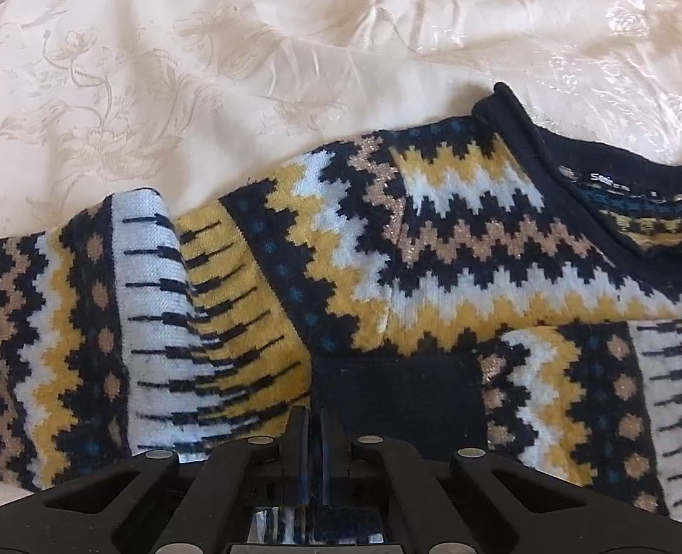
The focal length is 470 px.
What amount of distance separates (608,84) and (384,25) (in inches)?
6.12

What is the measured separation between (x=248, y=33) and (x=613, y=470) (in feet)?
1.038

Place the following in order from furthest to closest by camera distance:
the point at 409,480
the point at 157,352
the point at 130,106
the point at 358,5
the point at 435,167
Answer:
the point at 358,5, the point at 130,106, the point at 435,167, the point at 157,352, the point at 409,480

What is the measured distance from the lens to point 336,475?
0.092 meters

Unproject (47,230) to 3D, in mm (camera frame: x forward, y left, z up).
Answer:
(178, 131, 23)

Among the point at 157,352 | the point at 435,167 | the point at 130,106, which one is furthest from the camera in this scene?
the point at 130,106

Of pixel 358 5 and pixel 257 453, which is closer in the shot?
pixel 257 453

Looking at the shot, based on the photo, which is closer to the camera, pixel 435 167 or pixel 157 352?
pixel 157 352

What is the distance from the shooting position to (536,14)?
305mm

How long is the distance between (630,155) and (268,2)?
0.899 ft

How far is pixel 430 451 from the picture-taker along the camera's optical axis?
15.2cm

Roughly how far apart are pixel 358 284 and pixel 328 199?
3.9cm

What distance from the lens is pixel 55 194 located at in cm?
20.9

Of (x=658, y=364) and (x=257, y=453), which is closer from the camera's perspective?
(x=257, y=453)

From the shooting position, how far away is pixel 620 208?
210 millimetres

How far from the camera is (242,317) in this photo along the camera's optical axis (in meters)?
0.180

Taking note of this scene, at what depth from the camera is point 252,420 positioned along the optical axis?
0.527 feet

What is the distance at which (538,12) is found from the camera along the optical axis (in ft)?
1.008

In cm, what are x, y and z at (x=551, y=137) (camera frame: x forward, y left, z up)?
(21.6, -11.0, 7.4)

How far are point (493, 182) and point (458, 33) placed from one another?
0.141 meters

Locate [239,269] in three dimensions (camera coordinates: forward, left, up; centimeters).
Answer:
(18.7, 4.1, 0.3)

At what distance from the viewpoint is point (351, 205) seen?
19.4 cm

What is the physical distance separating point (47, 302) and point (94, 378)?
0.148 feet
